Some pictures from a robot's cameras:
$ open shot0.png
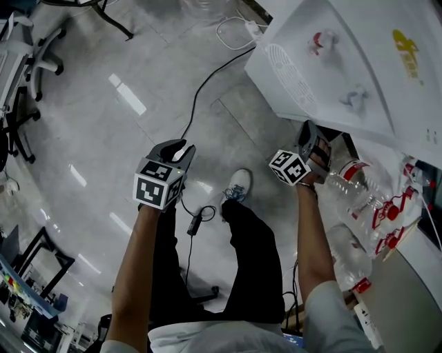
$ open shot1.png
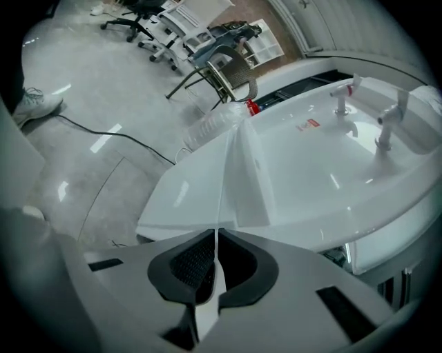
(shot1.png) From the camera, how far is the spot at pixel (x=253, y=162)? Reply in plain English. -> About 0.152 m.
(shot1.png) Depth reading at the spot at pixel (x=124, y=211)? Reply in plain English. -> 0.304 m, roughly.
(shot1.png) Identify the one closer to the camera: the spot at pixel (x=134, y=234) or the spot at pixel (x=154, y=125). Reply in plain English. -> Looks like the spot at pixel (x=134, y=234).
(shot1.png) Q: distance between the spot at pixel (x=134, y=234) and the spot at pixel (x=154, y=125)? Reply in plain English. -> roughly 0.573 m
